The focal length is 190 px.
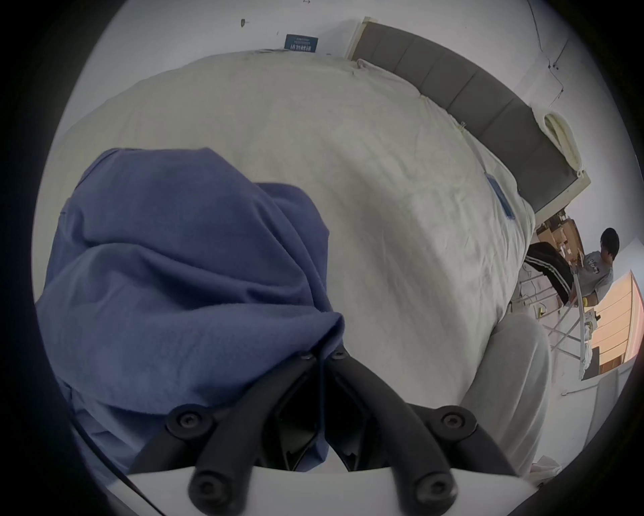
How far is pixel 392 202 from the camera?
20.3 centimetres

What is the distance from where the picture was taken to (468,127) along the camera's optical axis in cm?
42.2

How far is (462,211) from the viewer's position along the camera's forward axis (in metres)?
0.251

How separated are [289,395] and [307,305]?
69mm

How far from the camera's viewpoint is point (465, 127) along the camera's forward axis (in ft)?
1.393

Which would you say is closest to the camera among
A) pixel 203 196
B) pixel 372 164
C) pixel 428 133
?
pixel 203 196

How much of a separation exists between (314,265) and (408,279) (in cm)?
9.4

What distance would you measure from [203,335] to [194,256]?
0.191ft

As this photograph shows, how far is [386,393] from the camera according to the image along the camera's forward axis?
58 mm

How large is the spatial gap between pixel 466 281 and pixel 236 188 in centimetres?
27.1

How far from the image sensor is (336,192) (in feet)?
0.599

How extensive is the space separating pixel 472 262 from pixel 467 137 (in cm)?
52.4

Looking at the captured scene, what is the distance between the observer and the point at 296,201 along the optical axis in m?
0.155

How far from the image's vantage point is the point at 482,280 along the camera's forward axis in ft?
0.686

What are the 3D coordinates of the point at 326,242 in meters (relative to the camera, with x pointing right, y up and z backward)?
(0.003, 0.014, -0.155)

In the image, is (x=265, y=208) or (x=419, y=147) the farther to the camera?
(x=419, y=147)

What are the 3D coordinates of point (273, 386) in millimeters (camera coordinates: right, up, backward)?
(-20, -51, -63)

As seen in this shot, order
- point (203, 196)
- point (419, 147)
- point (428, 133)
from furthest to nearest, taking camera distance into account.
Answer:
point (428, 133) > point (419, 147) > point (203, 196)

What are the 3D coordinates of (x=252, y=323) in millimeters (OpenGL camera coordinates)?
(-38, -35, -96)

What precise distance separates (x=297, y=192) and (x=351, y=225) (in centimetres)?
5.7

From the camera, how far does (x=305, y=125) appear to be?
0.715ft

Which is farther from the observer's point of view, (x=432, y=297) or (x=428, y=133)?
(x=428, y=133)

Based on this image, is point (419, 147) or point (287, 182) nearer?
point (287, 182)
